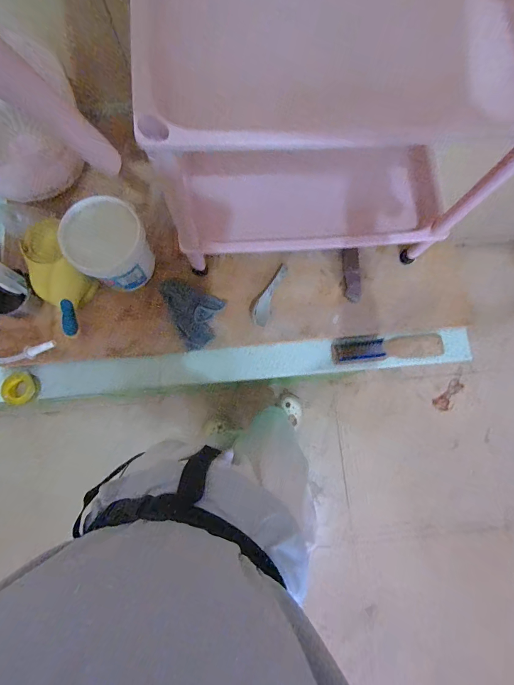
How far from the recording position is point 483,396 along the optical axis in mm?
1282

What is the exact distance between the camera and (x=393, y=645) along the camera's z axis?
1.119 m

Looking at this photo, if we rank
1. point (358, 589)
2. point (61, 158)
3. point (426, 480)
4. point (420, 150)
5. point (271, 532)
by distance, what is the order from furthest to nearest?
point (426, 480), point (358, 589), point (61, 158), point (420, 150), point (271, 532)

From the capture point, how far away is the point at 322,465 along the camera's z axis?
1.260m

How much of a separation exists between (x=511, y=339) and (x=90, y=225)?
150.7 cm

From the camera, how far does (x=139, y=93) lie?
315mm

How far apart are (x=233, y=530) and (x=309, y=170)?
564 mm

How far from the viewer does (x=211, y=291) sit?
1.945 feet

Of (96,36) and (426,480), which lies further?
(426,480)

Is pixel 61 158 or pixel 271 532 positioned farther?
pixel 61 158

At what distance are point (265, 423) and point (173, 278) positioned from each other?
37.7 centimetres

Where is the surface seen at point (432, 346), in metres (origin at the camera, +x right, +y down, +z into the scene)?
(0.330, 0.008, 0.614)

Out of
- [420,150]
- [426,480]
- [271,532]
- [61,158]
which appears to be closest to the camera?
[271,532]

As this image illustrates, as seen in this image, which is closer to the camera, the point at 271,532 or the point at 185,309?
the point at 271,532

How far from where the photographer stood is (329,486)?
1.240 meters

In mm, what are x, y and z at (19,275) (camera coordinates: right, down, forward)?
(-408, -116, 563)

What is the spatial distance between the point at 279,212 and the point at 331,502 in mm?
1075

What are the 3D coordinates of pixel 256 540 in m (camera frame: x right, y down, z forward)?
(0.000, 0.221, 0.364)

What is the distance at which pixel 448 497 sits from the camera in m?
1.226

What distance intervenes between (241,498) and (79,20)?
750 millimetres

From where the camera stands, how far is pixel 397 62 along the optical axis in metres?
0.478

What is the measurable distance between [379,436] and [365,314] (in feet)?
2.740

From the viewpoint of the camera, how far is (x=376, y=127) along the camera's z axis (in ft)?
1.750
